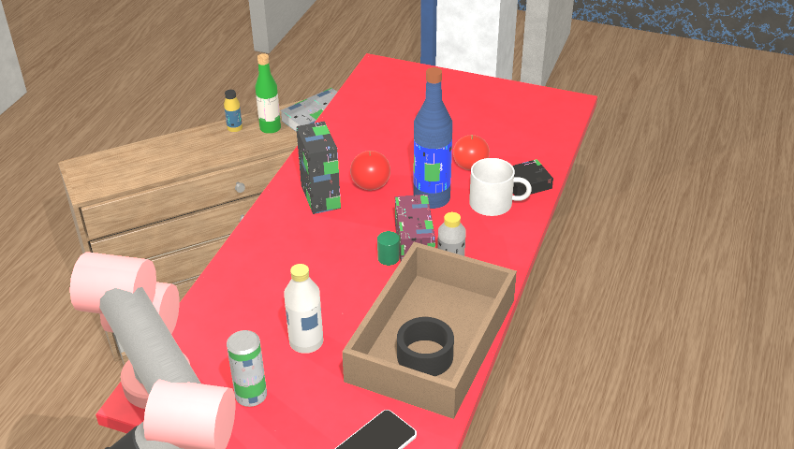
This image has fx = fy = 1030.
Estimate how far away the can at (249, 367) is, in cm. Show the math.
Real size ≈ 4.9 cm
Opposite edges: (231, 371), (262, 365)
Size in pixels = sqrt((262 - 231)^2 + (371 - 365)^2) = 32 px
Distance = focal length * real size / size in pixels = 1030 * 4.9 / 32 = 157.7 cm
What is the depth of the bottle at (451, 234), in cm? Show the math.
Real size ≈ 7.5 cm
Opposite edges: (451, 252), (453, 213)
Size in pixels = sqrt((453 - 451)^2 + (252 - 213)^2) = 39 px
Distance = focal length * real size / size in pixels = 1030 * 7.5 / 39 = 198.1 cm
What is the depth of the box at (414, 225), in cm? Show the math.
Real size ≈ 6.8 cm
Opposite edges: (396, 228), (431, 223)
Size in pixels = sqrt((431 - 396)^2 + (228 - 223)^2) = 35 px
Distance = focal length * real size / size in pixels = 1030 * 6.8 / 35 = 200.1 cm
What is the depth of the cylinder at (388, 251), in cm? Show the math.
Real size ≈ 6.4 cm
Opposite edges: (388, 231), (388, 265)
Size in pixels = 265 - 231 = 34 px
Distance = focal length * real size / size in pixels = 1030 * 6.4 / 34 = 193.9 cm
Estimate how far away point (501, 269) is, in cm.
185.0
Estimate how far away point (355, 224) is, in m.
2.065
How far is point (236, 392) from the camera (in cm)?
169.6
